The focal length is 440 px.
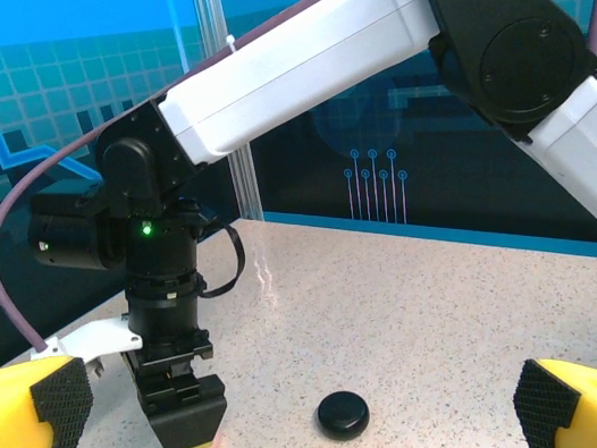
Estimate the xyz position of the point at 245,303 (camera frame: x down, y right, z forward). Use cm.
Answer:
(11.6, -7.7, 64.8)

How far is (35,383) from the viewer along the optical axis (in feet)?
0.25

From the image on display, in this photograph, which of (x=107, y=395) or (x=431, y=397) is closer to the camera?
(x=431, y=397)

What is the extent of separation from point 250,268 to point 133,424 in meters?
0.33

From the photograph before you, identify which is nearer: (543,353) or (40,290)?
(543,353)

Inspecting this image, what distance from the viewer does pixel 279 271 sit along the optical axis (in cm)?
72.5

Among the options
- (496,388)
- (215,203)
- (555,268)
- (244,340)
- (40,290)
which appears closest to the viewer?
(496,388)

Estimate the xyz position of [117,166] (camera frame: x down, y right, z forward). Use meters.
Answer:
(-0.039, -0.121, 0.292)

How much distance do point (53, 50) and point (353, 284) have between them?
0.57 metres

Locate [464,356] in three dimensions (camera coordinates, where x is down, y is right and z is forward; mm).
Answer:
(143, 180, 478)

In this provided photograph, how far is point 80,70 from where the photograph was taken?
2.240ft

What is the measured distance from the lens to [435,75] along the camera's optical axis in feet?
2.29

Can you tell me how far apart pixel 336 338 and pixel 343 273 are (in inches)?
6.16

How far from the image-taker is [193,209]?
353 mm

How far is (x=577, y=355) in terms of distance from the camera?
0.45 metres

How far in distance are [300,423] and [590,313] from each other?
357 millimetres

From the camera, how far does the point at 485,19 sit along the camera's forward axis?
238 mm

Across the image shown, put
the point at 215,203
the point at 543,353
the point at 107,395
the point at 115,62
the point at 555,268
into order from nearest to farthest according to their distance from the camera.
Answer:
the point at 543,353 → the point at 107,395 → the point at 555,268 → the point at 115,62 → the point at 215,203

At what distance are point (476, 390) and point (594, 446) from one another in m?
0.41

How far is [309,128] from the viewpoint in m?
0.87

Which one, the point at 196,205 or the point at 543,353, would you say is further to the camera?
the point at 543,353

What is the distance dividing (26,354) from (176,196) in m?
0.45

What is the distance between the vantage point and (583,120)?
0.27 m
